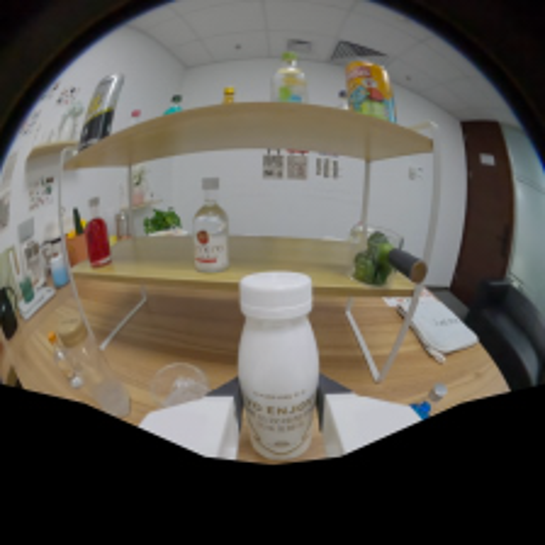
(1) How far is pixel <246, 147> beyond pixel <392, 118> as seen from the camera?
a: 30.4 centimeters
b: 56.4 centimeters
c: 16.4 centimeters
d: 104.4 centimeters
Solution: c: 16.4 centimeters
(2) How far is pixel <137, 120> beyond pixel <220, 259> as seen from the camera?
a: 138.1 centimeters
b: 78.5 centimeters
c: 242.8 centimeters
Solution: b: 78.5 centimeters
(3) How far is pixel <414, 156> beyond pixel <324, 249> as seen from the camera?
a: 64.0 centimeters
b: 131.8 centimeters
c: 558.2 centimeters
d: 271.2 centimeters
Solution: b: 131.8 centimeters
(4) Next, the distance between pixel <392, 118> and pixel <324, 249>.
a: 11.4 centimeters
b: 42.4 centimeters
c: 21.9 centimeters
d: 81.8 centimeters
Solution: c: 21.9 centimeters
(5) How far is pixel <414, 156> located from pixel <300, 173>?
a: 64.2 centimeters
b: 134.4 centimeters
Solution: b: 134.4 centimeters
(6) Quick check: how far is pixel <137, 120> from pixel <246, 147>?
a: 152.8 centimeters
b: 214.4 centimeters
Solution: a: 152.8 centimeters
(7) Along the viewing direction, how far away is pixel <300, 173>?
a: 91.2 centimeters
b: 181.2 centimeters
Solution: b: 181.2 centimeters
